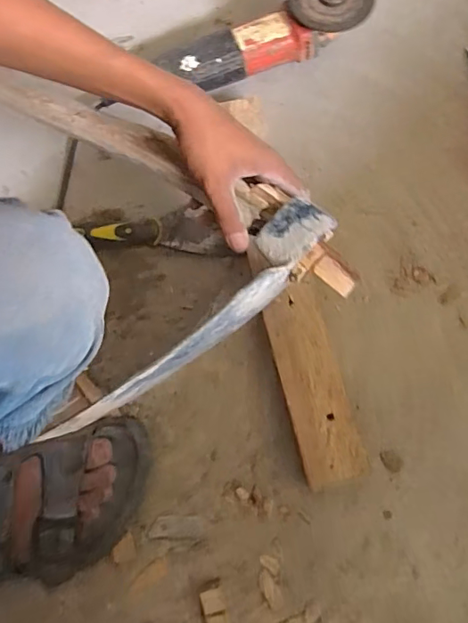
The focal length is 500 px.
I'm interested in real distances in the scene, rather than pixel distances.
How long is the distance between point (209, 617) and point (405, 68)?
0.613 m

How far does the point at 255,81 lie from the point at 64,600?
1.867 ft

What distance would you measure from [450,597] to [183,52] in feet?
1.986

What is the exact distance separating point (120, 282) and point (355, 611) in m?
0.378

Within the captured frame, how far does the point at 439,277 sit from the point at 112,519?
39.8 cm

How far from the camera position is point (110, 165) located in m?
0.581

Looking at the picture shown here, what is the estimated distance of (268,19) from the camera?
0.514 m

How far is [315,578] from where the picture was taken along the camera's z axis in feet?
1.758

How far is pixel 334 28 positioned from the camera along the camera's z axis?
1.613 ft

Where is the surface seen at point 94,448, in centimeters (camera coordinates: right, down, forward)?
(-12.8, 11.0, 52.6)

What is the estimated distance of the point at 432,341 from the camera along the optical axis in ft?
1.802

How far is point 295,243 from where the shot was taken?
0.394 metres

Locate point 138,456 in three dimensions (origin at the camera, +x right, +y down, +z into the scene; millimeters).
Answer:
(-86, 117, 522)

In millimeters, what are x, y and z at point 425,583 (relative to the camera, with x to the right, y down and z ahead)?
(178, 227, 531)

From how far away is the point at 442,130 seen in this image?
1.843 feet

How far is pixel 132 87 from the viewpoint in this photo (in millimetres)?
356

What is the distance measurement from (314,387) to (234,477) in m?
0.120

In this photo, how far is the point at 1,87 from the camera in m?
0.463

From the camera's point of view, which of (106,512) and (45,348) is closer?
(45,348)
